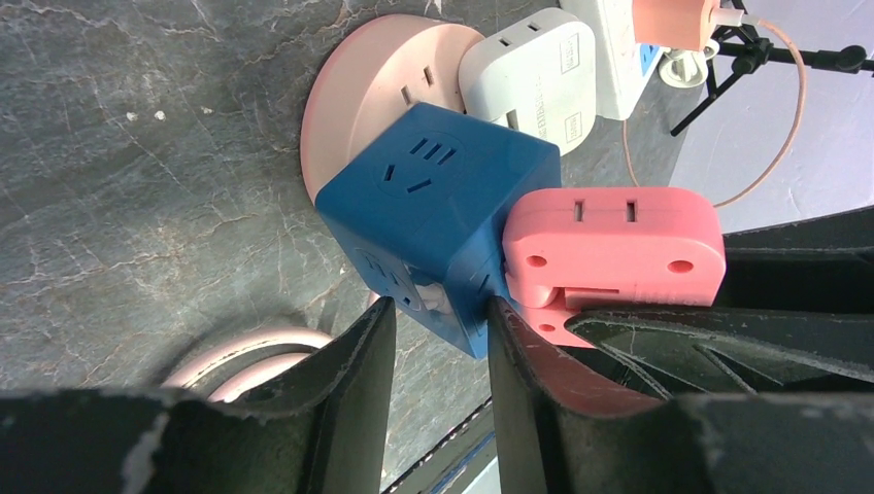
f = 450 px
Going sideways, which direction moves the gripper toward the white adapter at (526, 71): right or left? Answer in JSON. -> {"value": "right"}
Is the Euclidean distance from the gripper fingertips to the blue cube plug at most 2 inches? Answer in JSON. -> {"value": true}
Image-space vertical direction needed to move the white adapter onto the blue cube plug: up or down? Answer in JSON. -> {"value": "down"}
